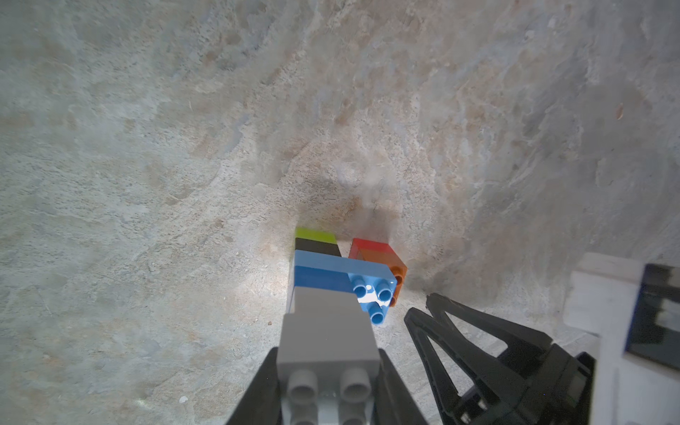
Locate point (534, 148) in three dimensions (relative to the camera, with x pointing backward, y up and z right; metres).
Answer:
(-0.186, 0.055, 0.160)

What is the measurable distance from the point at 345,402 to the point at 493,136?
19.5cm

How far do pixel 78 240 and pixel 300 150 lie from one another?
16.7 cm

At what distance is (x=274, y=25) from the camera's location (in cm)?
14.1

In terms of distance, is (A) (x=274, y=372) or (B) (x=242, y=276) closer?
(A) (x=274, y=372)

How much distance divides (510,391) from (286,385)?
133 millimetres

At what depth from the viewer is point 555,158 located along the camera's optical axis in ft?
0.625

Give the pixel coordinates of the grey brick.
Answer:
[327,343]

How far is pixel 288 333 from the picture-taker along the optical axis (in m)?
0.078

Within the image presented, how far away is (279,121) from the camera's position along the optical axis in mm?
158

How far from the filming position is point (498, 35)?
0.157 metres

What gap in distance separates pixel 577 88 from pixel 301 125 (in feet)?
0.671

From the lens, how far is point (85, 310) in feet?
0.607

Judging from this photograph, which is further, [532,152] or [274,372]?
[532,152]

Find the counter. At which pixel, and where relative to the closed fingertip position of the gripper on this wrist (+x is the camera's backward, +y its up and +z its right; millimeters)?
[147, 146], offset (-58, 97, -118)

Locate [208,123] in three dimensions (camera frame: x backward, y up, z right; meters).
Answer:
(-0.153, 0.061, -0.079)

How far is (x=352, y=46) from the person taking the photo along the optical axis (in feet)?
0.489

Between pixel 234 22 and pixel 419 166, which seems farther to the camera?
pixel 419 166

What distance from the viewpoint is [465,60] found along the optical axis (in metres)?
0.159
